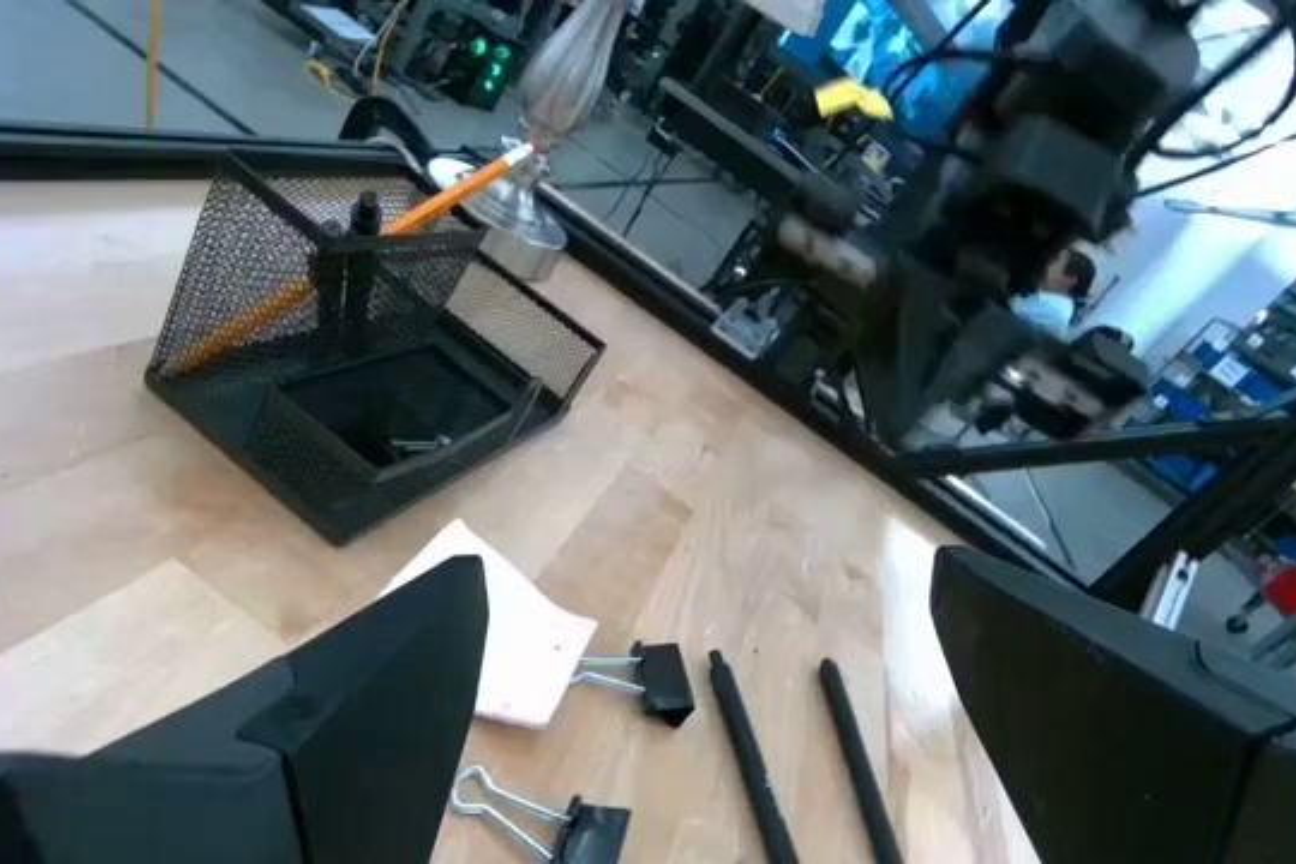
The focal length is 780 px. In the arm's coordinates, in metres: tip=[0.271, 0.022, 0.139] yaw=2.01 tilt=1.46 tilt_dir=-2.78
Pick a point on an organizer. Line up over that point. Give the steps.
Organizer: pixel (351, 339)
Where the gripper would land: below the image
Error right in the image ≈ -0.082 m
Error up in the image ≈ 0.214 m
Image right, in the arm's axes = (cos(yaw), sin(yaw)) = (cos(2.01), sin(2.01)) = (-0.425, 0.905)
Image up, in the arm's axes = (-sin(yaw), cos(yaw)) = (-0.905, -0.425)
Move = error right · image right + error up · image up = -0.082 · (-0.425, 0.905) + 0.214 · (-0.905, -0.425) = (-0.159, -0.165) m
New position = tip + move = (0.271, 0.022) + (-0.159, -0.165) = (0.112, -0.143) m
Length of the move = √((-0.159)² + (-0.165)²) = 0.229 m
Already lined up (within 0.02 m)? 0.229 ≥ 0.02, so no
